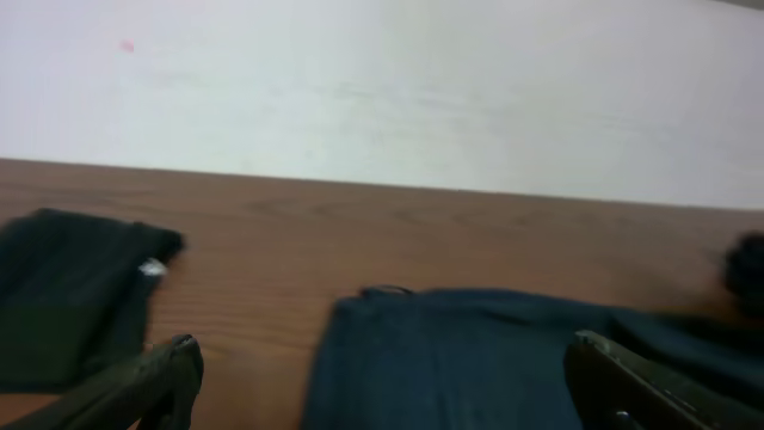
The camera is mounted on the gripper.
How far must you still advance to be level with the navy cloth at <454, 357>?
[A] 27.3 cm
[B] 16.5 cm
B
Is the black garment at <66, 293> inside 10 cm of the manipulator's finger tips?
[A] Yes
[B] No
B
Checking alignment with the navy cloth at <454, 357>: does the arm go left or right?
[A] left
[B] right
B
